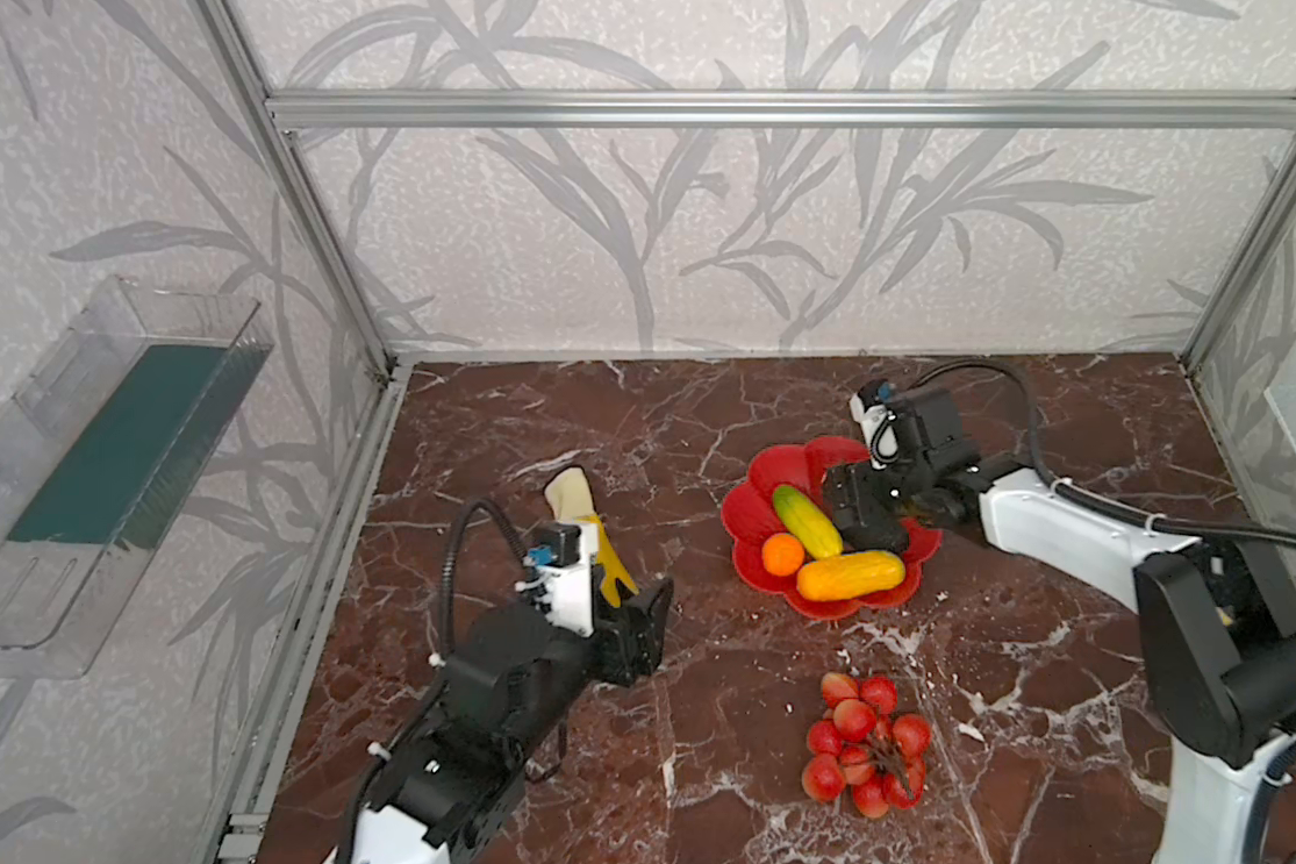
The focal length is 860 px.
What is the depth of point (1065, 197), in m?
1.084
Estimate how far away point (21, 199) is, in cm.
66.9
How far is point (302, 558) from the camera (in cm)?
107.4
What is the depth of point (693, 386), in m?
1.212
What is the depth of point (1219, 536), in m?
0.547
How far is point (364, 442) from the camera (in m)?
1.190
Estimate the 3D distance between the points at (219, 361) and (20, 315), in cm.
14.0
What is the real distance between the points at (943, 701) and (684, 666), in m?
0.283
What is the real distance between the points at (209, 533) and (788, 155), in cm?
77.1
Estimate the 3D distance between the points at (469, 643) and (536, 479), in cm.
52.0
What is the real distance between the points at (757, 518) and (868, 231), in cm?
40.4
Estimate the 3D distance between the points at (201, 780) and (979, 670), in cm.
83.1
